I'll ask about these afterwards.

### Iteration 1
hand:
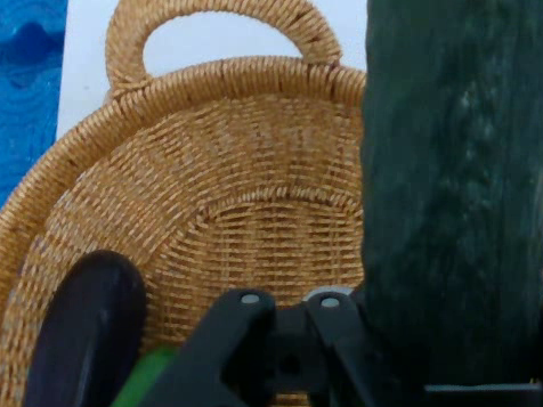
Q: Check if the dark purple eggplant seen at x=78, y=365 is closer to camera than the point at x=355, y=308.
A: Nope
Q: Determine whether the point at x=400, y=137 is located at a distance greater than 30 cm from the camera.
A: Nope

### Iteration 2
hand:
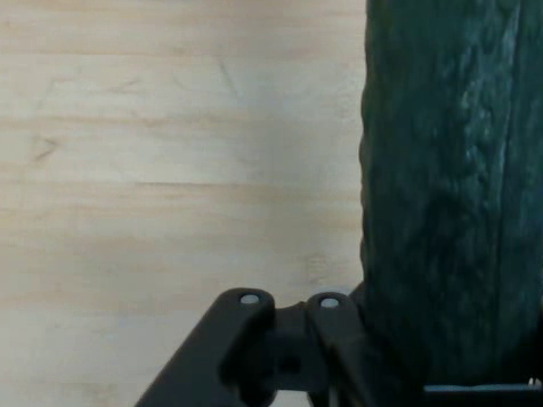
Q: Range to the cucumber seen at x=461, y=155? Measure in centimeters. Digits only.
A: 11.5
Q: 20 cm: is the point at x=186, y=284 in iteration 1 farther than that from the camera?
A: Yep
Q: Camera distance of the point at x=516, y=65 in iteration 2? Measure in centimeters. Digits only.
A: 11.1
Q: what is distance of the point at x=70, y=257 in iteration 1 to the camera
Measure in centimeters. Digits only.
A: 36.1
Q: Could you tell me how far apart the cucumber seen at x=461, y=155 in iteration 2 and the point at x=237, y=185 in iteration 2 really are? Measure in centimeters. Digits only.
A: 14.2
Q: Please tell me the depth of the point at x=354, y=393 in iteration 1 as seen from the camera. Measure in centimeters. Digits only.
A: 11.2
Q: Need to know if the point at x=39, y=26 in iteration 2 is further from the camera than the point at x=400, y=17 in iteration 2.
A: Yep
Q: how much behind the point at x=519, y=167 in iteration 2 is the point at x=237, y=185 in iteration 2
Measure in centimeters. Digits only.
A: 13.4
